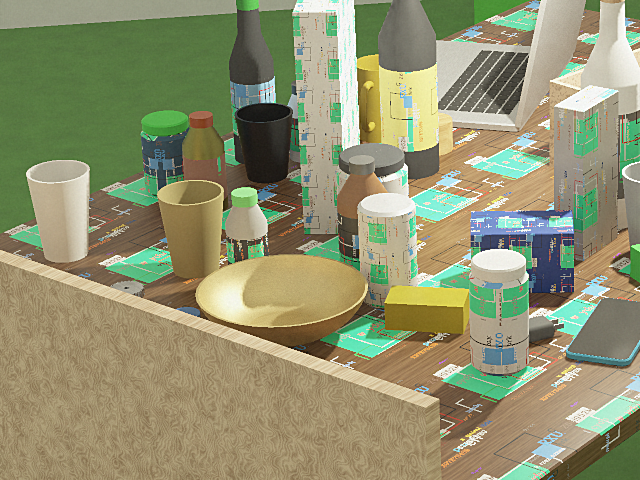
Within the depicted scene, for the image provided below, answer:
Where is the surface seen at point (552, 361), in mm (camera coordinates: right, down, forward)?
(253, 132, 2332)

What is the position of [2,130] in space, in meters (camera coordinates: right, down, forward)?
(-0.772, -0.266, 5.219)

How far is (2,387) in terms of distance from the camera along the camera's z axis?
7.609 feet

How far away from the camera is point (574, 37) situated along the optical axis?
3216 millimetres

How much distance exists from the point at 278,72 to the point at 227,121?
0.367 metres

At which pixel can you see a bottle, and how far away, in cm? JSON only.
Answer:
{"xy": [204, 152], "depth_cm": 272.3}

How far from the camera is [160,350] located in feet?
6.958

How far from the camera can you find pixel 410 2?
2.760 m

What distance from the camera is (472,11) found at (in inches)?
232.93

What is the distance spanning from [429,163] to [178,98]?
8.529 ft

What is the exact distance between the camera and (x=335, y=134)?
2624 millimetres

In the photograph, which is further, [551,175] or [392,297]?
[551,175]

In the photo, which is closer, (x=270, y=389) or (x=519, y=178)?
(x=270, y=389)

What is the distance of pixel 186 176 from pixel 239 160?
0.181 metres

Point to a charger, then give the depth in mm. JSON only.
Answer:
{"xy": [543, 328], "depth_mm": 2371}

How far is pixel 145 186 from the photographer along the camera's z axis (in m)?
2.827

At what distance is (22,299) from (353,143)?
2.142 feet

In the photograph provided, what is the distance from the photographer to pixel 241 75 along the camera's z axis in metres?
2.860

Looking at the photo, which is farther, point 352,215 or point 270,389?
point 352,215
